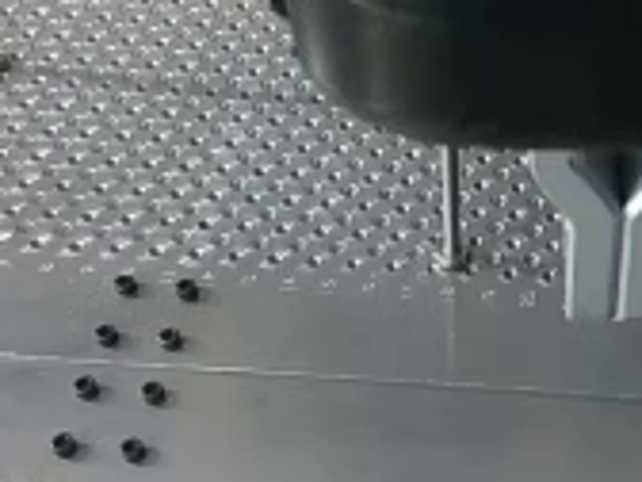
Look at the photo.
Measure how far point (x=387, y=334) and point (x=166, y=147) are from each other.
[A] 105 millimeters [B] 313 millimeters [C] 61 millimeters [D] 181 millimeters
[D] 181 millimeters
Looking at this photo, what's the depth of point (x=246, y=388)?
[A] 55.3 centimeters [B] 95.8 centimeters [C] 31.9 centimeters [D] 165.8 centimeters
[A] 55.3 centimeters
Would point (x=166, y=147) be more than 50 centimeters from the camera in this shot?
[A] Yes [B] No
[A] Yes
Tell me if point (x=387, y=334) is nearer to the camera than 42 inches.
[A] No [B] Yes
[B] Yes
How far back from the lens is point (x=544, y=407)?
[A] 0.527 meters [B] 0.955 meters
[A] 0.527 meters
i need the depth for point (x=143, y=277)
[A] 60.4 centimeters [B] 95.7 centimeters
[A] 60.4 centimeters
